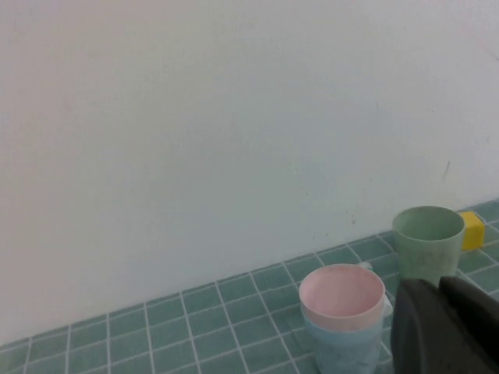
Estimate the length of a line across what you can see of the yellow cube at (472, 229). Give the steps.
Actual size ≈ 4.9 cm
Edges: (471, 212), (474, 248)
Size in the image = √((474 - 471)² + (248 - 212)²) = 36 px
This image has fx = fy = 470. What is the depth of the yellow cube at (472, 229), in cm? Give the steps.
Depth = focal length × actual size / size in the image = 470 × 4.9 / 36 = 64.0 cm
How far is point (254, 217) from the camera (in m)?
0.639
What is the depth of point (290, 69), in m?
0.567
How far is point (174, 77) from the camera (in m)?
0.535
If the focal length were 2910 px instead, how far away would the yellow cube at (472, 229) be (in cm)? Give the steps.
Depth = focal length × actual size / size in the image = 2910 × 4.9 / 36 = 396.1 cm
